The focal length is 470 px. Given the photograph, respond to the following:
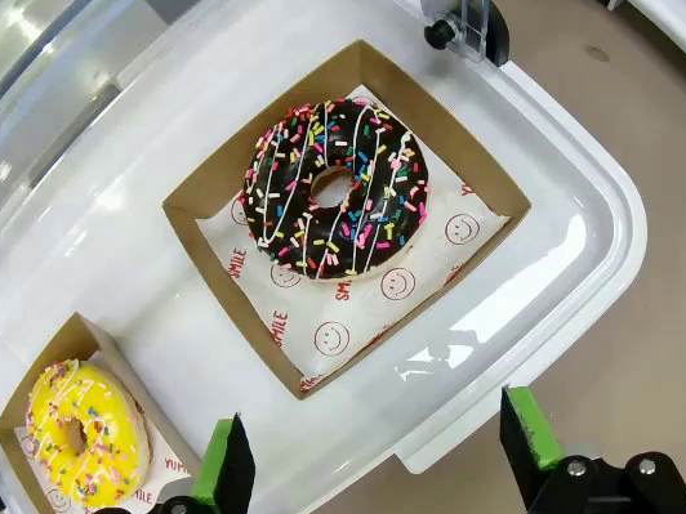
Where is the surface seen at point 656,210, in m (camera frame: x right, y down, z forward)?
(0.180, -0.027, 0.225)

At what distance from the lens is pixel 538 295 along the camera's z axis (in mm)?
224

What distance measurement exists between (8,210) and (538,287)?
0.36 metres

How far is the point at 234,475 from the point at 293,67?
239 millimetres

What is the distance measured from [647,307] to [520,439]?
0.544ft

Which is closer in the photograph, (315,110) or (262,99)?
(315,110)

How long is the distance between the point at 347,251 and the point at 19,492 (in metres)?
0.31

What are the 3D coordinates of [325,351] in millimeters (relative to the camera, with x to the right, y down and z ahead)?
(-9, 50, 244)

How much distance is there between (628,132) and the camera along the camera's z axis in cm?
23.5

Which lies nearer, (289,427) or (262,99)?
(289,427)

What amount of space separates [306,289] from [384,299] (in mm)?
43

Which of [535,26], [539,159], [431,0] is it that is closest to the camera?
[431,0]

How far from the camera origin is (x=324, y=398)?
0.789 ft

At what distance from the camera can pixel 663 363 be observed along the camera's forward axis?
213 millimetres

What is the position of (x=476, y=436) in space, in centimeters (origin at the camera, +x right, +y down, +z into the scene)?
(7.0, 9.5, 22.8)

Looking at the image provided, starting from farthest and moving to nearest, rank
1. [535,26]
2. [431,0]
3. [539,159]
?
[535,26]
[539,159]
[431,0]

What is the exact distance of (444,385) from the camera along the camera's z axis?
22.3cm

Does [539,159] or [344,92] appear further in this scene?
[344,92]

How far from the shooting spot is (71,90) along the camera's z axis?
0.27 m

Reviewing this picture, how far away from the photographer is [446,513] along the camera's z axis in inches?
8.80

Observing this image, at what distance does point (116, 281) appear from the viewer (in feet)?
0.91

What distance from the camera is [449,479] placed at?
0.743ft

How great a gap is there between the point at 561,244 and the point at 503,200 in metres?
0.04
